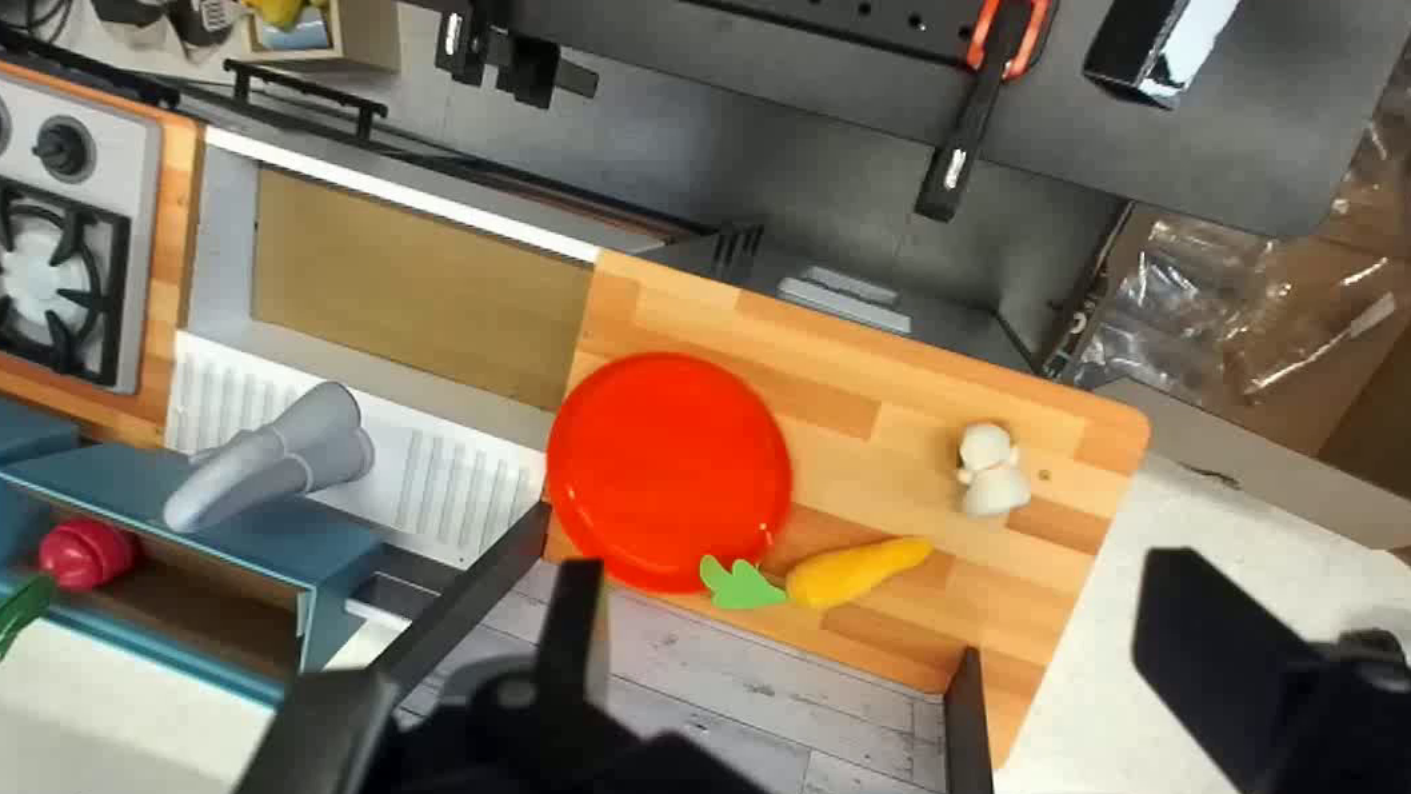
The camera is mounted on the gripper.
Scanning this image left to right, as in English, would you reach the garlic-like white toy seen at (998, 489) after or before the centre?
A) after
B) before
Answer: A
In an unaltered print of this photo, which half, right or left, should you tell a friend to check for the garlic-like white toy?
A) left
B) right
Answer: B
